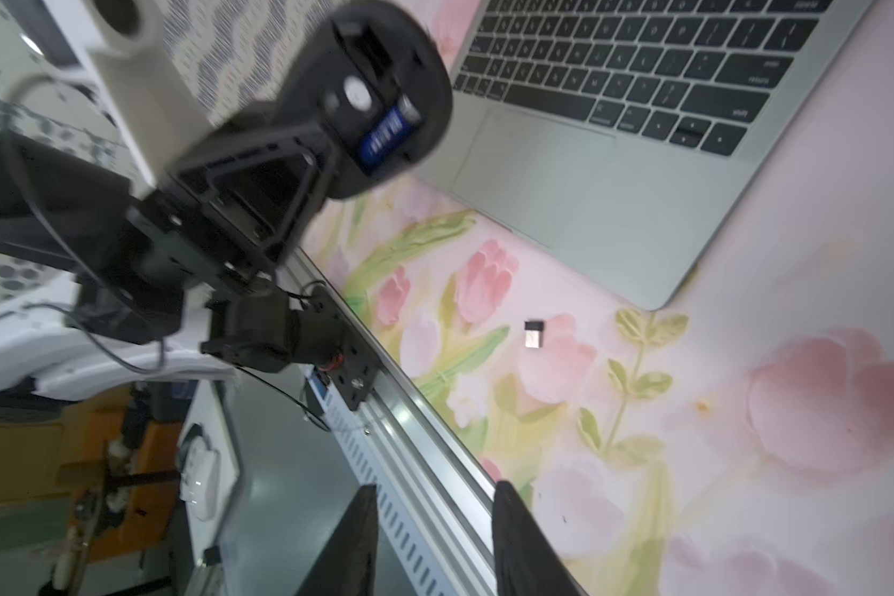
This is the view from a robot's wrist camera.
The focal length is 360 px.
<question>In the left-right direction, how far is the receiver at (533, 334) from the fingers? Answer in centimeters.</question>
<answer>Right by 8.0 centimeters.</answer>
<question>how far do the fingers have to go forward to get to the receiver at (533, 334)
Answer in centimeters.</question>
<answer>Roughly 18.3 centimeters.</answer>
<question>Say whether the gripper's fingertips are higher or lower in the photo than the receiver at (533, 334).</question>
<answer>Lower.</answer>
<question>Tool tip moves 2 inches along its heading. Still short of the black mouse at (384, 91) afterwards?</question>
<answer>Yes.</answer>
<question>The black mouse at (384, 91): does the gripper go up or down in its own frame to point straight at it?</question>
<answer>Up.</answer>
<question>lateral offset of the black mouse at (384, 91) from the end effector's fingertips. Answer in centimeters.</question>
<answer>Left by 2.0 centimeters.</answer>
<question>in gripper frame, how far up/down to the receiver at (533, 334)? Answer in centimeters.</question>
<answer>Down by 6.4 centimeters.</answer>
